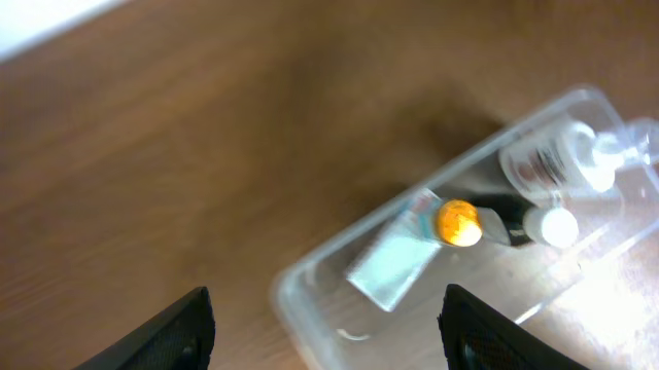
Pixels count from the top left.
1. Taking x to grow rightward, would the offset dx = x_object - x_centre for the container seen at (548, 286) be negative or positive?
Positive.
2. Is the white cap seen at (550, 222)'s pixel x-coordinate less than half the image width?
No.
